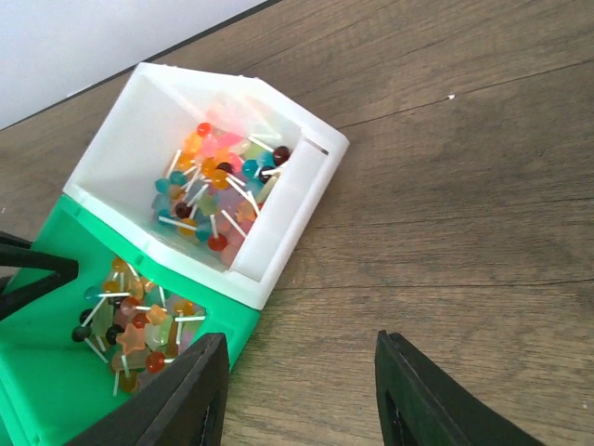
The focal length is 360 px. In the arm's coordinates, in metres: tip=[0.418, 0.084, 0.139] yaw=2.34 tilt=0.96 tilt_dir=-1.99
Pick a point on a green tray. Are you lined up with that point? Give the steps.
Green tray: pixel (57, 386)
Where the gripper would land if it went straight down: (407, 371)
Gap right in the image ≈ -0.226 m
Gap up in the image ≈ -0.009 m
Image right, in the arm's axes = (cos(yaw), sin(yaw)) = (cos(2.34), sin(2.34)) = (-0.696, 0.718)
Image up, in the arm's axes = (-sin(yaw), cos(yaw)) = (-0.718, -0.696)
Move = gap right · image right + gap up · image up = -0.226 · (-0.696, 0.718) + (-0.009) · (-0.718, -0.696) = (0.164, -0.156) m
Goal = tip + move = (0.418, 0.084) + (0.164, -0.156) = (0.582, -0.072) m
Distance to move = √(0.164² + (-0.156)²) = 0.226 m
Lined up (within 0.02 m)? 0.226 ≥ 0.02, so no
